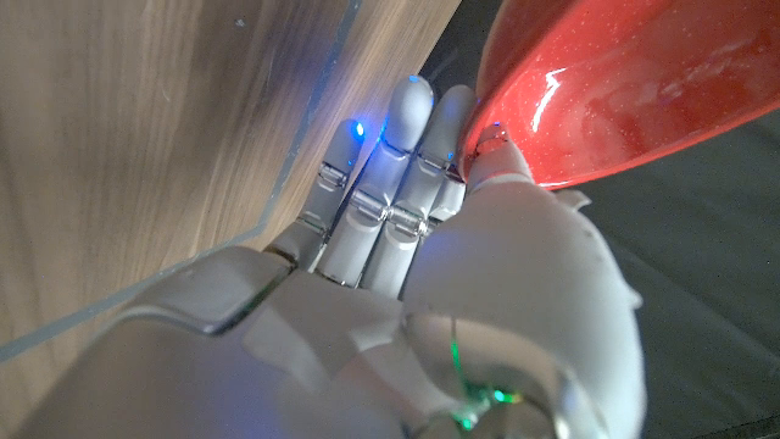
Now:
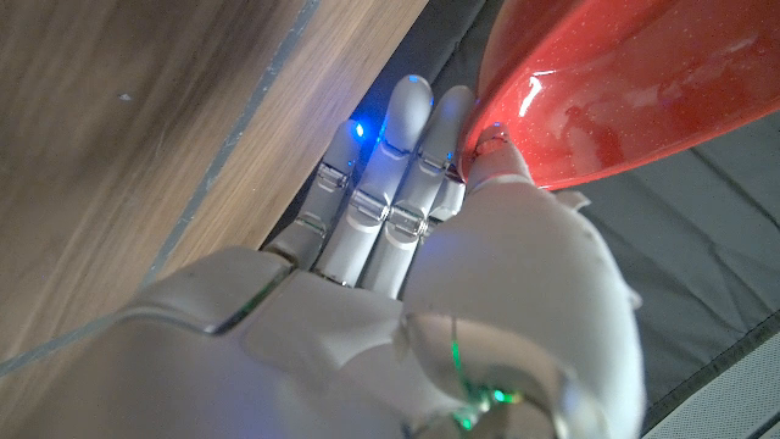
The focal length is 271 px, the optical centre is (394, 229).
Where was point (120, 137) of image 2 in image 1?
[239, 67]
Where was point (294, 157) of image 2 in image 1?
[382, 90]
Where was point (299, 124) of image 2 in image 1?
[388, 50]
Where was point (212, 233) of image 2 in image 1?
[314, 168]
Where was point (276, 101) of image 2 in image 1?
[366, 22]
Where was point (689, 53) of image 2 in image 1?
moved
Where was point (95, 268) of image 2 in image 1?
[233, 192]
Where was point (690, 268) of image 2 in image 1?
out of view
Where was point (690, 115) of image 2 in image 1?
moved
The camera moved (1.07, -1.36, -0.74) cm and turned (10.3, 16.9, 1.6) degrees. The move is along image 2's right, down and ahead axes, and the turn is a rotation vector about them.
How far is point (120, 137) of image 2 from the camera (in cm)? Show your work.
Match in image 1: (239, 67)
Lens distortion: small, but non-square pixels can throw off triangulation
Depth ≈ 16.0 cm
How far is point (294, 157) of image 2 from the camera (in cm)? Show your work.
Match in image 1: (382, 90)
Lens distortion: small, but non-square pixels can throw off triangulation
Depth ≈ 39.1 cm
